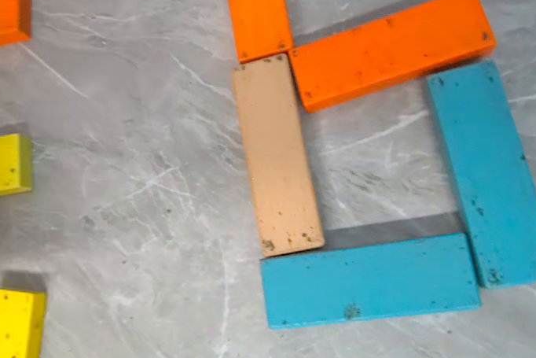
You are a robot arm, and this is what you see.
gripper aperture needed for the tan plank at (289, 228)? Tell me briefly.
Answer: About 28 millimeters.
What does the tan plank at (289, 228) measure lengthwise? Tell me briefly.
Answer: I'd put the tan plank at (289, 228) at 90 millimeters.
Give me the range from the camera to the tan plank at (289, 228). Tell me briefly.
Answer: About 248 millimeters from the camera.
